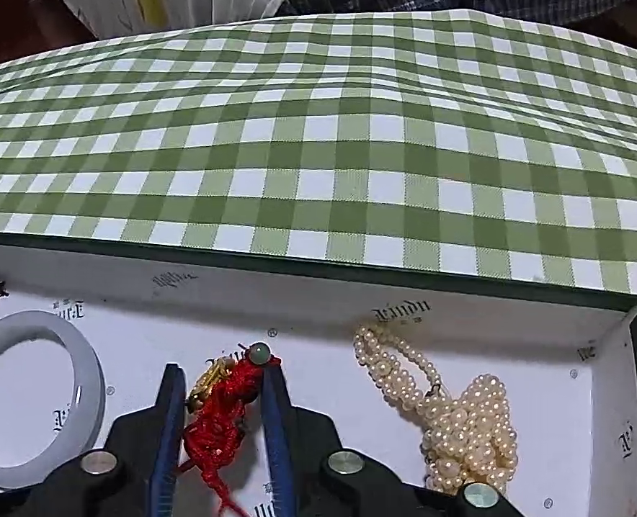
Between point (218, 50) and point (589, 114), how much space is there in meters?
0.249

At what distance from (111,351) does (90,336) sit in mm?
11

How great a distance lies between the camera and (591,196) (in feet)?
0.556

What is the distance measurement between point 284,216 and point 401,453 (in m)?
0.099

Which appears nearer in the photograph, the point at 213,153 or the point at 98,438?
the point at 98,438

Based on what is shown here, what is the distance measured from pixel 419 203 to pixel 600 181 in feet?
0.302

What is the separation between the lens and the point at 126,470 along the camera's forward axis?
68 millimetres

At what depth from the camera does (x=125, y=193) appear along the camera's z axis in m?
0.188

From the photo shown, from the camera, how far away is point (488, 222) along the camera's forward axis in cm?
16.9

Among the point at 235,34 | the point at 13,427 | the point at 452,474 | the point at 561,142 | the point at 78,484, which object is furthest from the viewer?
the point at 235,34

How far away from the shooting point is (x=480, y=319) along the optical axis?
0.127 m

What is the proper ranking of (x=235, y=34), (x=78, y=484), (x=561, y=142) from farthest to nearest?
1. (x=235, y=34)
2. (x=561, y=142)
3. (x=78, y=484)

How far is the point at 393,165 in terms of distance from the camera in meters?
0.178

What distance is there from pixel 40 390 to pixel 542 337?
0.573ft

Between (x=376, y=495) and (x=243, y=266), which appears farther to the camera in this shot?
(x=243, y=266)

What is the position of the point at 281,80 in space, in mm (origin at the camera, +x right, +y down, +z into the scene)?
(-18, -100, 235)

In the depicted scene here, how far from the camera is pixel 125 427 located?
8.0 cm

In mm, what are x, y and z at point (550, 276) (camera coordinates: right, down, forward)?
(92, 6, 157)

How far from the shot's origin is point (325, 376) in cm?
13.7

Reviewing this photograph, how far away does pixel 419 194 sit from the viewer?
174mm

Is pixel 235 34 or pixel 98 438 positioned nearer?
pixel 98 438

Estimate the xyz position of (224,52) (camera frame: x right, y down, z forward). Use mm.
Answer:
(-58, -139, 271)

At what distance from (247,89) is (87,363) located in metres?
0.161
